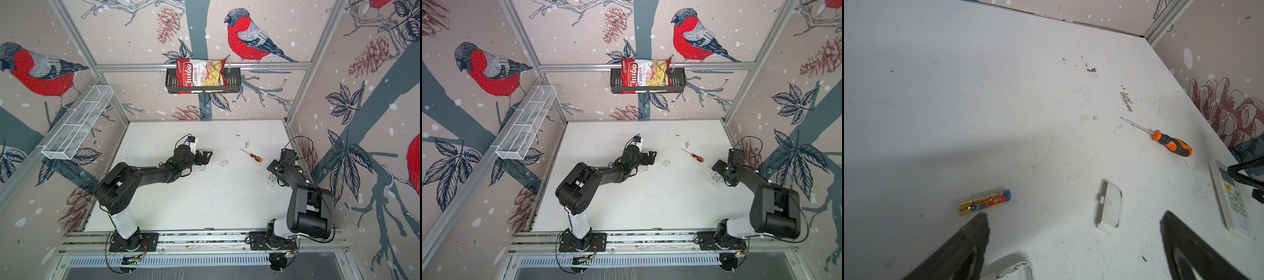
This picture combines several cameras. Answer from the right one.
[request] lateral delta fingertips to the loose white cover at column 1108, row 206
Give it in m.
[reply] 0.044 meters to the right
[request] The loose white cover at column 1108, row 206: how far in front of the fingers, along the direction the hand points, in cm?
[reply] 8.6 centimeters
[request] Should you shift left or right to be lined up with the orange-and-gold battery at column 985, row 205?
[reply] Left
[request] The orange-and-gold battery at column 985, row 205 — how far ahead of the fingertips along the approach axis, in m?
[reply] 0.051 meters
